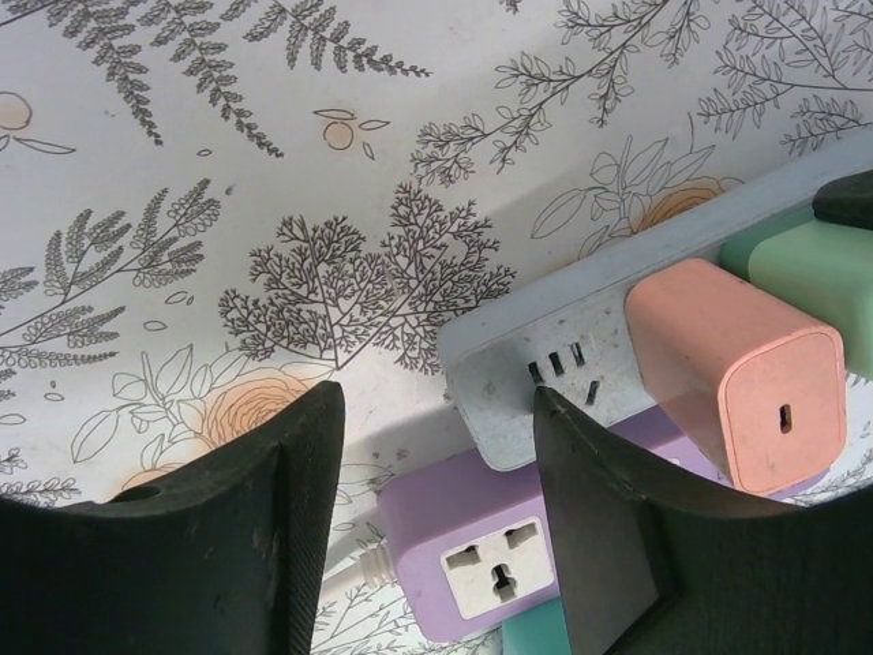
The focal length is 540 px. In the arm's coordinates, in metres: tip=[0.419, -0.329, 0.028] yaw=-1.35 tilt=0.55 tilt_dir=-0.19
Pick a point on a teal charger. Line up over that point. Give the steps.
Teal charger: at (538, 631)
Where the gripper would land: (419, 362)
Error right in the picture ≈ 0.034 m
Error up in the picture ≈ -0.091 m
Picture right, in the arm's axes = (cos(yaw), sin(yaw)) = (cos(-1.35), sin(-1.35)) = (0.219, -0.976)
Picture up, in the arm's axes = (-sin(yaw), cos(yaw)) = (0.976, 0.219)
Move = error right × picture right + error up × picture up = 0.034 × (0.219, -0.976) + (-0.091) × (0.976, 0.219) = (-0.081, -0.053) m
Target = tip + move = (0.419, -0.329) + (-0.081, -0.053) = (0.338, -0.382) m
Distance to move = √((-0.081)² + (-0.053)²) = 0.097 m
Lined up already (within 0.02 m)? 0.097 ≥ 0.02, so no
